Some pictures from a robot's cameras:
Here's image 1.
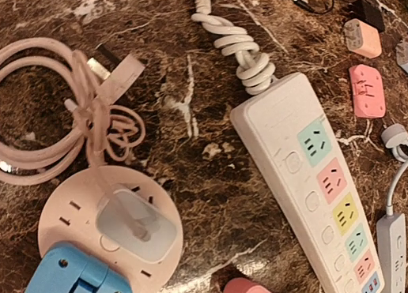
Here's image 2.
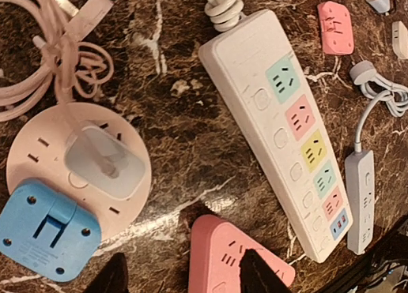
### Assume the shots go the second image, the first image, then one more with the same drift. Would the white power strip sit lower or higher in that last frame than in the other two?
lower

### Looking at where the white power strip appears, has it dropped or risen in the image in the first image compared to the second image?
dropped

